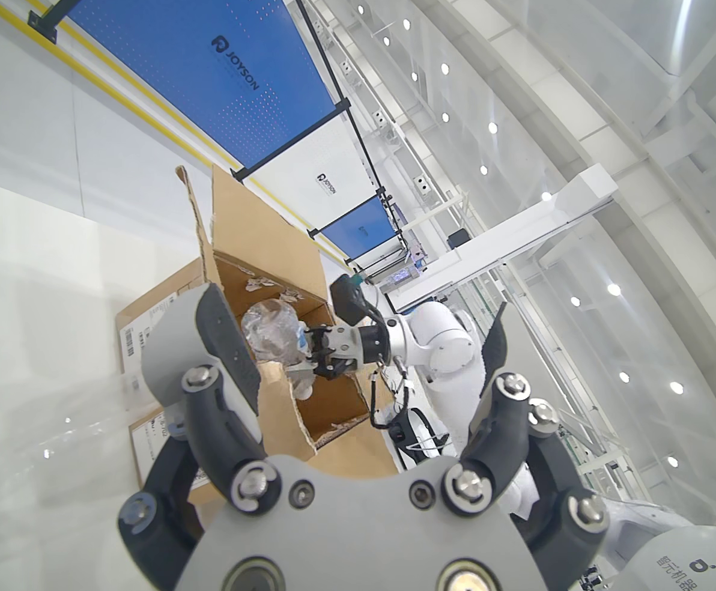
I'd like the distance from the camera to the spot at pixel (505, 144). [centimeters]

601.3 centimeters.

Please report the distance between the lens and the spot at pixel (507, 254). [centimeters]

551.9 centimeters.

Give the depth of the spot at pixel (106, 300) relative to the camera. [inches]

13.6 inches.

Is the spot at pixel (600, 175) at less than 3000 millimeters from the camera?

No.

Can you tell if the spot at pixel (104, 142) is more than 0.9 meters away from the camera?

Yes.

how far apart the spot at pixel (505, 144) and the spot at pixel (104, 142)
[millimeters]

6936 millimeters.

